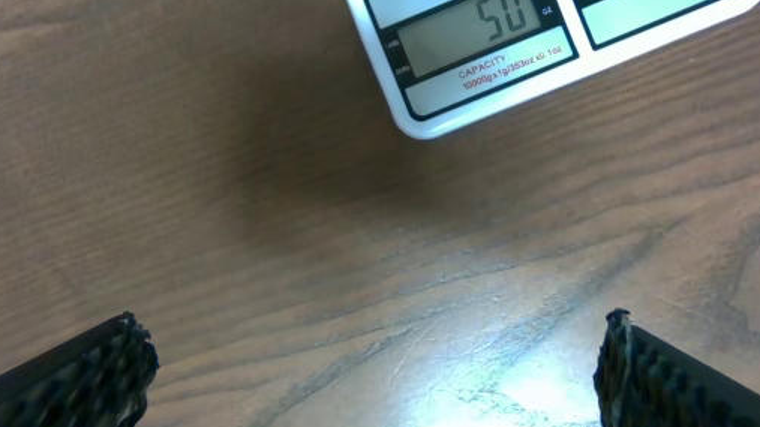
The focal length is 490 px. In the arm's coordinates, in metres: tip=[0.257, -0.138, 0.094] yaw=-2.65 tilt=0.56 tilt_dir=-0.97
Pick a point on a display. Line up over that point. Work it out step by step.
Display: at (472, 32)
Spot straight below the gripper: (390, 290)
Offset right in the picture ≈ 0.031 m
Offset up in the picture ≈ 0.099 m
Picture right, in the arm's axes = (cos(yaw), sin(yaw)) = (cos(-2.65), sin(-2.65)) = (-0.882, -0.472)
Picture up, in the arm's axes = (-sin(yaw), cos(yaw)) = (0.472, -0.882)
Move = offset right * picture right + offset up * picture up = 0.031 * (-0.882, -0.472) + 0.099 * (0.472, -0.882) = (0.019, -0.102) m
New position = tip + move = (0.257, -0.138) + (0.019, -0.102) = (0.276, -0.240) m
Length of the move = sqrt(0.019^2 + (-0.102)^2) = 0.104 m
Lined up already (within 0.02 m)? 0.104 >= 0.02, so no
